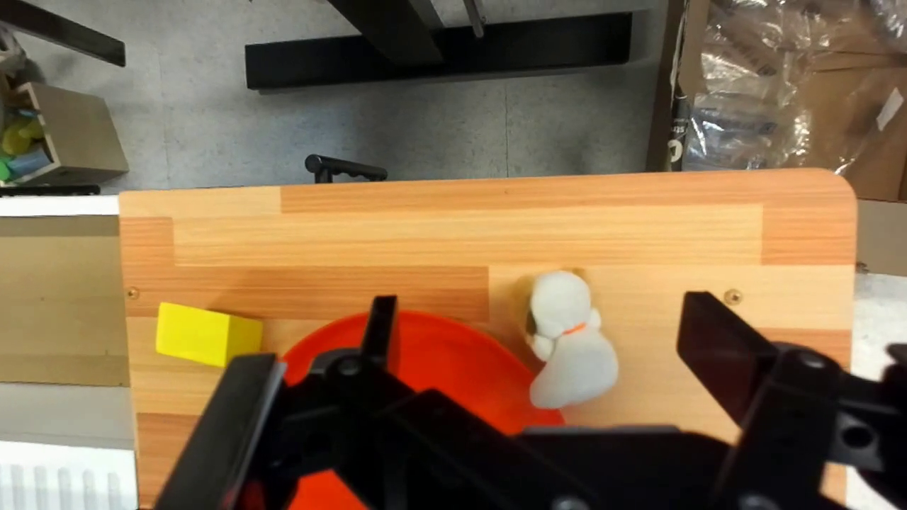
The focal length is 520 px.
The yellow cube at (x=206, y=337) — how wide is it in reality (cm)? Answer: 2.7 cm.
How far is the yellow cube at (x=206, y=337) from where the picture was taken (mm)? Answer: 267 mm.
